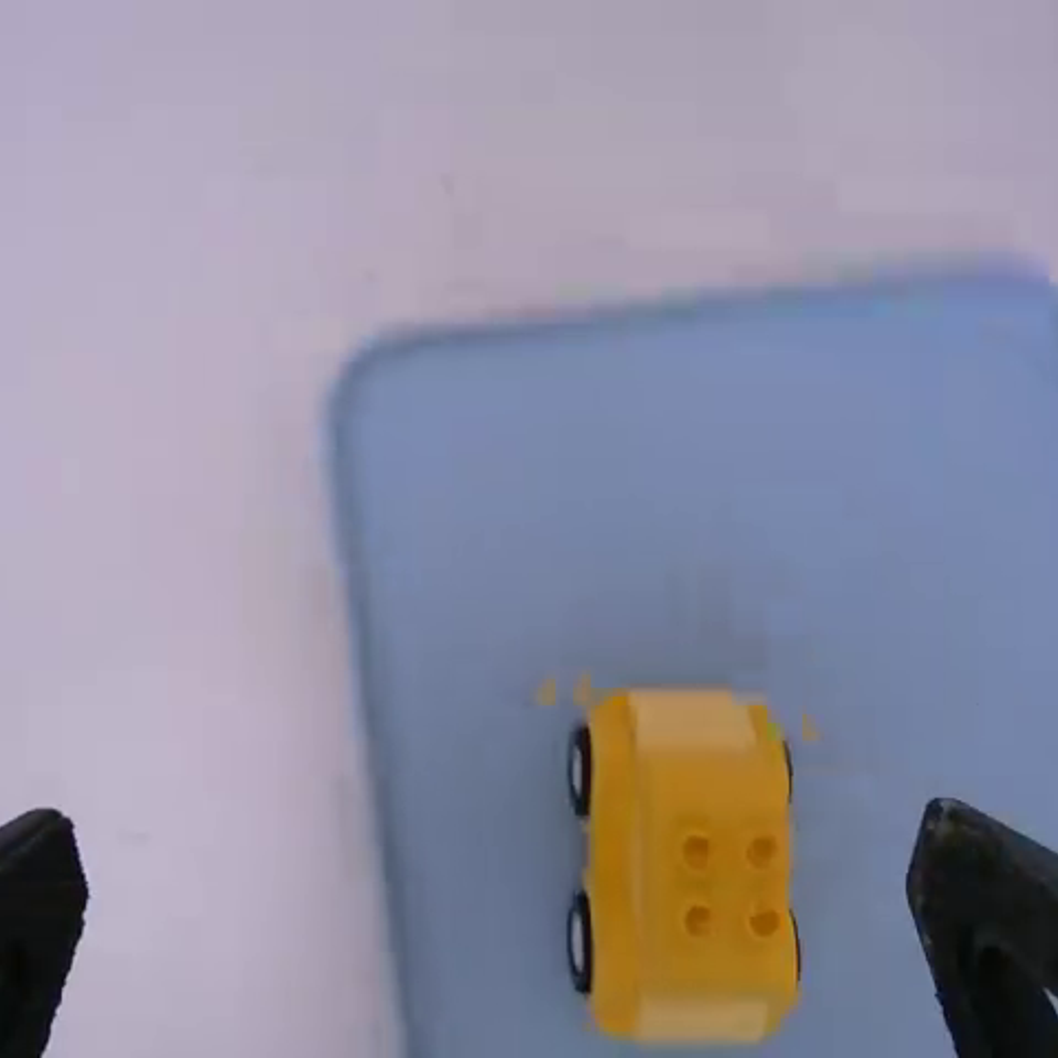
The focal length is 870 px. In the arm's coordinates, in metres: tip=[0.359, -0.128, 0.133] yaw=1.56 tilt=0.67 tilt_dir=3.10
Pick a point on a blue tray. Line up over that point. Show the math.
Blue tray: pixel (463, 530)
Going straight down, the gripper lands at: (481, 777)
Error right in the image: about -0.006 m
Error up in the image: about 0.078 m
Image right, in the arm's axes = (cos(yaw), sin(yaw)) = (cos(1.56), sin(1.56)) = (0.011, 1.000)
Image up, in the arm's axes = (-sin(yaw), cos(yaw)) = (-1.000, 0.011)
Move = error right * image right + error up * image up = -0.006 * (0.011, 1.000) + 0.078 * (-1.000, 0.011) = (-0.078, -0.005) m
New position = tip + move = (0.359, -0.128) + (-0.078, -0.005) = (0.281, -0.133) m
Length of the move = sqrt((-0.078)^2 + (-0.005)^2) = 0.078 m
Already lined up (within 0.02 m)? 0.078 >= 0.02, so no
